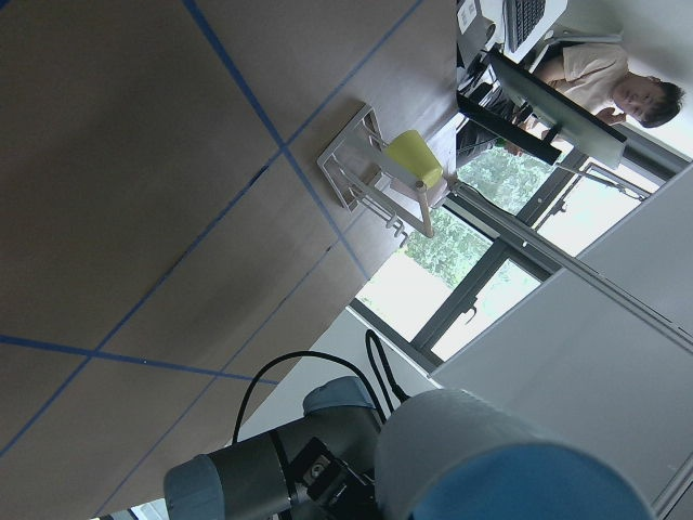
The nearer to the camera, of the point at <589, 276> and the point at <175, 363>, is the point at <175, 363>.
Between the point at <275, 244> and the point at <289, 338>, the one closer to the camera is the point at <275, 244>.
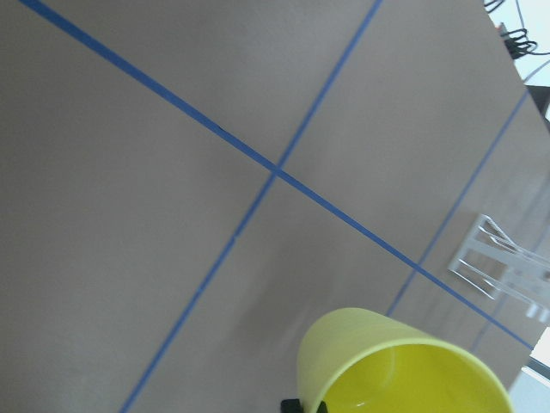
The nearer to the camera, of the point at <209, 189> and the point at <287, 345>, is the point at <209, 189>.
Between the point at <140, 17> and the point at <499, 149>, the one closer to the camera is the point at <140, 17>.
